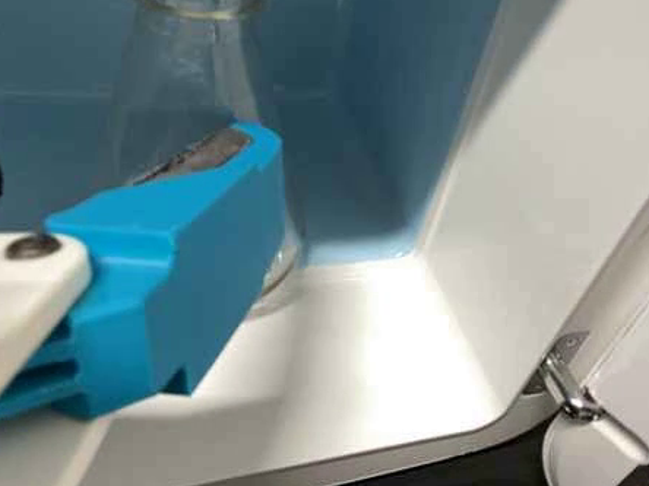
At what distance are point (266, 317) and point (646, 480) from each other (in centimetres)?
13.5

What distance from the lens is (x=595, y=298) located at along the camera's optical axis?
0.179 m

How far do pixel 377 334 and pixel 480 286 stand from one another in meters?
0.043

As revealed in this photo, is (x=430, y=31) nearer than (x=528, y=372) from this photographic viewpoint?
No

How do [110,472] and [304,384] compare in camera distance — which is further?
[304,384]

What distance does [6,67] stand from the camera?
0.288 metres

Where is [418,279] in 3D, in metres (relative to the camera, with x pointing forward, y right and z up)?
(0.258, 0.039, -0.015)

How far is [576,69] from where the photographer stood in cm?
16.8

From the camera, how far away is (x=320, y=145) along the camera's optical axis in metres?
0.312

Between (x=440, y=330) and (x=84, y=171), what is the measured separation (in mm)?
163

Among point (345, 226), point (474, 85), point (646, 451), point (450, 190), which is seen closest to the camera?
point (646, 451)

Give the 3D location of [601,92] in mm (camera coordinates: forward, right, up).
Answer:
(161, 71, 38)

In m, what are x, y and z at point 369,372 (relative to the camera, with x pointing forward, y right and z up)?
(0.226, 0.016, -0.046)

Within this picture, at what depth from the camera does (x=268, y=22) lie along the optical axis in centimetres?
30.8

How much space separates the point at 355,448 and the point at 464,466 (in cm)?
5.2

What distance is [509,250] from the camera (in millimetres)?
205

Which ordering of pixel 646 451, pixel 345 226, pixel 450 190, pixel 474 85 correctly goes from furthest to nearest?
pixel 345 226
pixel 450 190
pixel 474 85
pixel 646 451

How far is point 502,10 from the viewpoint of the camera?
0.195 m

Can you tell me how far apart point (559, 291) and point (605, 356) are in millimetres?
25

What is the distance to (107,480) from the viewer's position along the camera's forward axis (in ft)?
0.620

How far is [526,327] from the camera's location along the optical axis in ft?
0.653

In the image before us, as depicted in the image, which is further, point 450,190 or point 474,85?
point 450,190

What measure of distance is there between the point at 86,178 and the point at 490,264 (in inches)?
6.70
